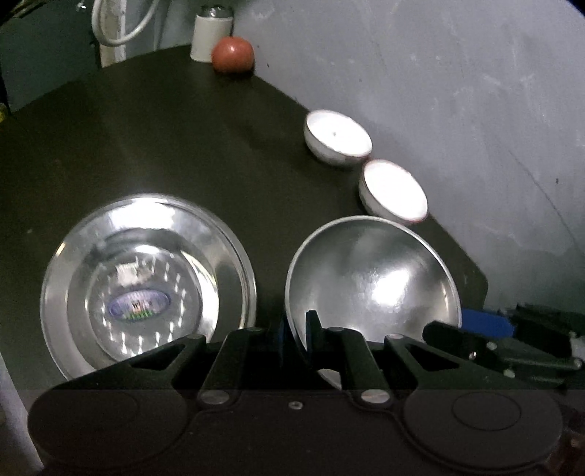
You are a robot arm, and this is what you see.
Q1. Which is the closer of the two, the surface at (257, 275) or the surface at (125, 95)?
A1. The surface at (257, 275)

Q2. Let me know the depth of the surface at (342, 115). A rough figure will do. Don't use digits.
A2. Thirty-three centimetres

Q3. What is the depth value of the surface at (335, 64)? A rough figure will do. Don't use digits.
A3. Thirty-one centimetres

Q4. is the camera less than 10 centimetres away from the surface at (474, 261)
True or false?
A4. False

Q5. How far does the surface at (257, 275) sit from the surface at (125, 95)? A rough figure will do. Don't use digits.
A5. Thirty-four centimetres

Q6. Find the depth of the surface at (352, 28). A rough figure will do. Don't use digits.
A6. Twenty-six centimetres

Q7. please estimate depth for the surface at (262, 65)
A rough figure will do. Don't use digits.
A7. Thirty-eight centimetres

